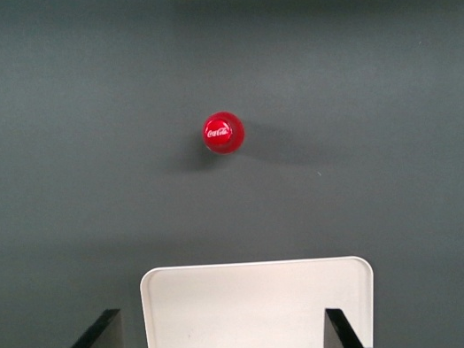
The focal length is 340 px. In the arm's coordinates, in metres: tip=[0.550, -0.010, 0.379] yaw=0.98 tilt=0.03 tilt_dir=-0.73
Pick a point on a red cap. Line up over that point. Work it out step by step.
Red cap: at (222, 131)
Where the gripper would land: (237, 193)
Gap right in the picture: about -0.010 m
Gap up in the picture: about 0.090 m
Picture right, in the arm's axes = (cos(yaw), sin(yaw)) = (cos(0.98), sin(0.98)) = (0.557, 0.830)
Picture up, in the arm's axes = (-sin(yaw), cos(yaw)) = (-0.830, 0.557)
Move = gap right * picture right + gap up * picture up = -0.010 * (0.557, 0.830) + 0.090 * (-0.830, 0.557) = (-0.080, 0.042) m
Target = tip + move = (0.550, -0.010) + (-0.080, 0.042) = (0.470, 0.032) m
Distance to move = sqrt((-0.080)^2 + 0.042^2) = 0.090 m
Already lined up (within 0.02 m)? 0.090 >= 0.02, so no
